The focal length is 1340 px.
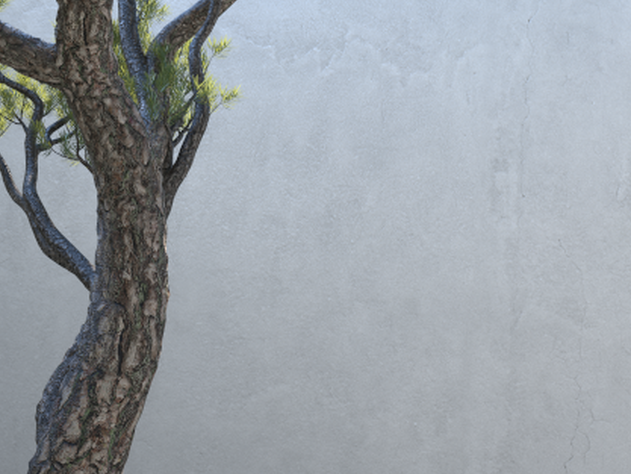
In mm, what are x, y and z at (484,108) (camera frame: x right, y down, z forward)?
(620, -477, 5077)

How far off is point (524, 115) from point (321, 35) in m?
0.81

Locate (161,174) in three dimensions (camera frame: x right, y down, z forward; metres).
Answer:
(-0.27, -0.11, 2.29)

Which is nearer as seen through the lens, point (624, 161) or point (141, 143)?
point (141, 143)

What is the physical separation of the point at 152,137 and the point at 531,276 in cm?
290

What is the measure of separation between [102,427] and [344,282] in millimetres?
3011

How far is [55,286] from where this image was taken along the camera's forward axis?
5.18 metres

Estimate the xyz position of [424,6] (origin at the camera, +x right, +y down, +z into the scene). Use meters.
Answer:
(0.40, -0.86, 5.11)

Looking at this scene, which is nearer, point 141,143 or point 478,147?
point 141,143

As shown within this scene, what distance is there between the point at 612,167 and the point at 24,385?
2.36 m

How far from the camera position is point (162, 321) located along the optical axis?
223 centimetres

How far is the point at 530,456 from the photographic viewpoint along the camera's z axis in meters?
5.01

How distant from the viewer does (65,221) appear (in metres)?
5.19

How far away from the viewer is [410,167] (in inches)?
200

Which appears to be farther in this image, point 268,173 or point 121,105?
point 268,173

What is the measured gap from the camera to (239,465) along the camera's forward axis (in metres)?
5.09

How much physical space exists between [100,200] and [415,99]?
2.97 meters

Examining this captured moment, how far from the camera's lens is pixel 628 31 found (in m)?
5.05

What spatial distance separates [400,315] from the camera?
5068 millimetres

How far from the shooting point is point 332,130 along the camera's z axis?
5121 millimetres

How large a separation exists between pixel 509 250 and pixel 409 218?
0.38m
